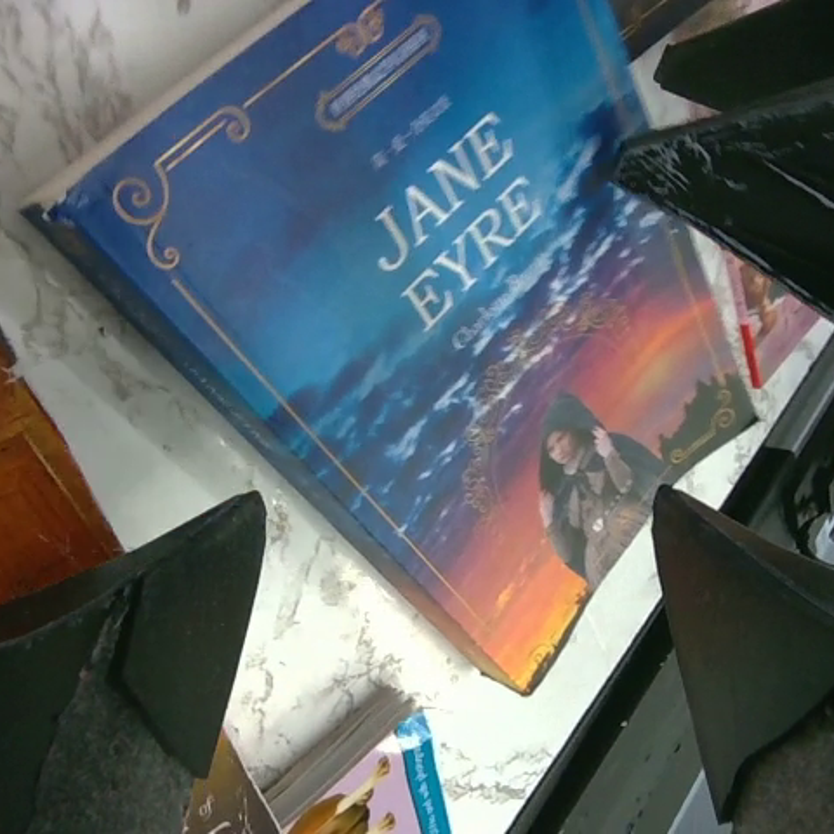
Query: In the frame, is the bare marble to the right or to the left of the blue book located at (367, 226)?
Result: Left.
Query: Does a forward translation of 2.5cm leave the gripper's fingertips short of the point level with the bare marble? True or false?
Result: True.
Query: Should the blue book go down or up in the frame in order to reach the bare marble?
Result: Up.
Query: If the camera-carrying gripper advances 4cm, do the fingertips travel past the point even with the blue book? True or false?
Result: False.
